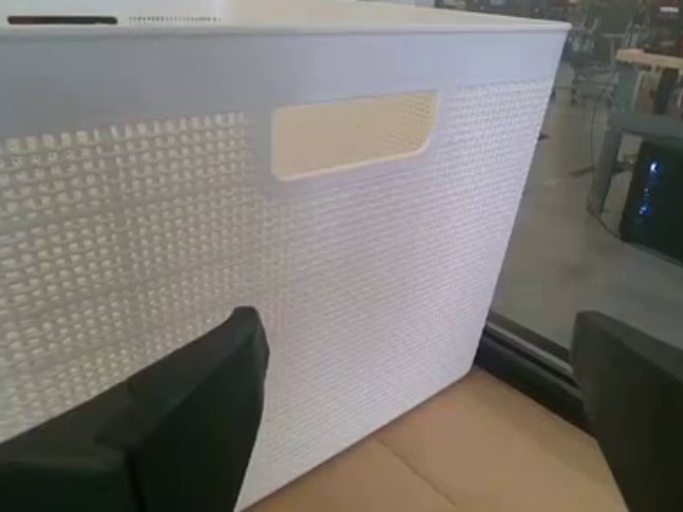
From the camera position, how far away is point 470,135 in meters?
0.25

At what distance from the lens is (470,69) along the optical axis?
8.97 inches

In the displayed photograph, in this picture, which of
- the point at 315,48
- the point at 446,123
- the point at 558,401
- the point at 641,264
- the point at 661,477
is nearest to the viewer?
the point at 661,477

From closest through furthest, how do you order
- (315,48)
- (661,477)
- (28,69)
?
(661,477) < (28,69) < (315,48)

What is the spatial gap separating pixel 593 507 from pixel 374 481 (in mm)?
111

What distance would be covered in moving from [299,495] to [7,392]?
159 mm

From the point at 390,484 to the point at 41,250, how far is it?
207 mm

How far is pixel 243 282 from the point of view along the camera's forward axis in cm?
20.4

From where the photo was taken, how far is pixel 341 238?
22.6 centimetres

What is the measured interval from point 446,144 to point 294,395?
0.423ft

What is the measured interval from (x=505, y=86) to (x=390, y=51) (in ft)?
0.25

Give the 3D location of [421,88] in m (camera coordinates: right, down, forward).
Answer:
(0.031, -0.064, 0.214)

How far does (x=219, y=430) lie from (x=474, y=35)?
0.623ft

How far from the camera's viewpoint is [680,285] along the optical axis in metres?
2.18

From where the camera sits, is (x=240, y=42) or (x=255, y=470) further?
(x=255, y=470)

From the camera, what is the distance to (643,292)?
212.1 centimetres

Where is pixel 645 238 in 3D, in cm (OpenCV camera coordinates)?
(141.2, -8.1, 253.3)

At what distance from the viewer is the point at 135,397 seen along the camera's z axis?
7.2 centimetres

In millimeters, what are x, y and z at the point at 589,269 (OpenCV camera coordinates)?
(1031, 58, 2283)

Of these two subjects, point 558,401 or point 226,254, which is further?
point 558,401

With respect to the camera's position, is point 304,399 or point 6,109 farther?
point 304,399

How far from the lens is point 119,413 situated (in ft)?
0.22

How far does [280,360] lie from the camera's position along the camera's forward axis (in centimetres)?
23.6
